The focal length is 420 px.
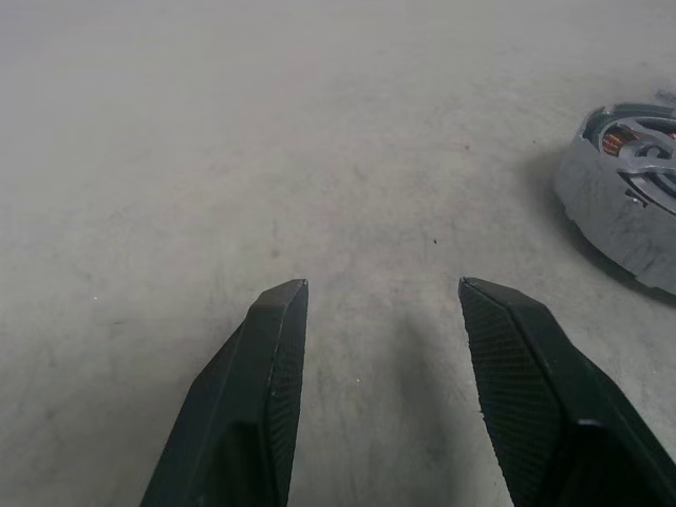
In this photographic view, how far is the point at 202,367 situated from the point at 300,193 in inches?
2.73

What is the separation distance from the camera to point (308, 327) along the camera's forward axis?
10.0 cm

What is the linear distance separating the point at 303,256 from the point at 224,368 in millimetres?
53

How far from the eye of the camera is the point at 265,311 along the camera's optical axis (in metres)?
0.088

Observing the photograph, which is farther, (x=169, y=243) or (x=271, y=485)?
(x=169, y=243)

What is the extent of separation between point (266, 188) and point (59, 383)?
0.079 meters

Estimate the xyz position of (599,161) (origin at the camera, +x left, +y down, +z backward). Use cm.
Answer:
(-7.8, -2.8, -12.3)

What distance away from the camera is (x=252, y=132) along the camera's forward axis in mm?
157

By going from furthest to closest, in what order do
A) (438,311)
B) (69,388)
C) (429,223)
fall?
(429,223) → (438,311) → (69,388)

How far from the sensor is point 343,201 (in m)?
0.137

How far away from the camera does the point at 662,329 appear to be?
11.2 cm

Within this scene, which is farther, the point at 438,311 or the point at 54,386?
the point at 438,311

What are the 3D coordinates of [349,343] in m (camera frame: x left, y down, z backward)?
(-0.003, 0.021, -0.099)

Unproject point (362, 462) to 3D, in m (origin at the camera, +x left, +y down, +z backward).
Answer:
(-0.005, 0.041, -0.081)

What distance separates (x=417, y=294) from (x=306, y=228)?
39 millimetres

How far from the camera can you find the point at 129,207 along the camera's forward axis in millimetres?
126

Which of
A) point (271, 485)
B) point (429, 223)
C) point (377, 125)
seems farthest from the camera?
point (377, 125)

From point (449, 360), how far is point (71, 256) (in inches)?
4.03

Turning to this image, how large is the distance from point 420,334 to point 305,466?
0.041m

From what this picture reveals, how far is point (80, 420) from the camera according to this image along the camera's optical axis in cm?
8.2

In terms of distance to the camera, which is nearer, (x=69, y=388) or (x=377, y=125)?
(x=69, y=388)

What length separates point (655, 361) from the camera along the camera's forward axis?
10.4cm

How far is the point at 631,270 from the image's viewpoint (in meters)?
0.119
